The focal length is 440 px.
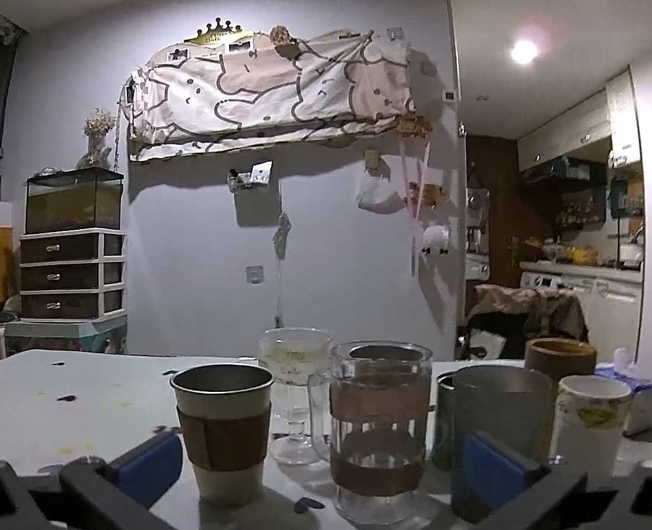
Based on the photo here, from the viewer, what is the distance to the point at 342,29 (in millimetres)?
1370

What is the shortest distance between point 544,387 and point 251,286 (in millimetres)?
1207

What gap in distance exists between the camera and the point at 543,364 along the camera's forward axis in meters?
0.346

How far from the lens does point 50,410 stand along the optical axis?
1.580ft

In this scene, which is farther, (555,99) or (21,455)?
(555,99)

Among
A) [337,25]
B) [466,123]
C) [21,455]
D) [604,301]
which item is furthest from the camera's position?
[466,123]

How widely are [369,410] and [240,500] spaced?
0.134m

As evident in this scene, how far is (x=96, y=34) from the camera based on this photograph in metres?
1.408

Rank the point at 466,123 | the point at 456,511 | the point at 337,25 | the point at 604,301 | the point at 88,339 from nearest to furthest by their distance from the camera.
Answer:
the point at 456,511, the point at 88,339, the point at 337,25, the point at 604,301, the point at 466,123

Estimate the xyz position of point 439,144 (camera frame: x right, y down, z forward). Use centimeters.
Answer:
(36.5, -40.0, 136.3)

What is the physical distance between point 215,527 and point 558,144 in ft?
10.337

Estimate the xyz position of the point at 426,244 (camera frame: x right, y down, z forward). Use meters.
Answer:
(0.315, -0.070, 1.357)

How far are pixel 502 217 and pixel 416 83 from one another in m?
2.404

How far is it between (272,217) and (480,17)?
1.263 meters

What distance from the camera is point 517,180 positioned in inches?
134.82

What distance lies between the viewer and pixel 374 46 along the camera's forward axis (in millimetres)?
1343

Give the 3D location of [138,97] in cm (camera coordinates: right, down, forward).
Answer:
(-64.7, -60.6, 135.5)

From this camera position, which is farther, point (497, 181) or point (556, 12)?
point (497, 181)

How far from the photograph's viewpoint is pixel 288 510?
0.304 m

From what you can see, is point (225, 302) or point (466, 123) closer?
point (225, 302)

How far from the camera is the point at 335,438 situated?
0.307 m

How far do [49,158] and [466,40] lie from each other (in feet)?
6.163

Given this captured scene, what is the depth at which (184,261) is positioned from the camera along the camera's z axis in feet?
4.649
